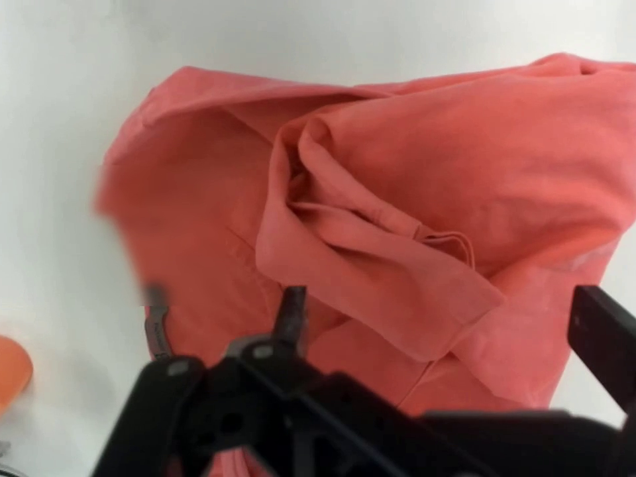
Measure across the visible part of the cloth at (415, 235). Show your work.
Physical size ≈ 28.1 cm
Opposite edges: (126, 247), (625, 228)
Size in pixels = √((625 - 126)² + (247 - 228)²) = 499 px
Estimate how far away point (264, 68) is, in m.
0.267
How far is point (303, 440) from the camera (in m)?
0.096
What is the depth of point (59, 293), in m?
0.336
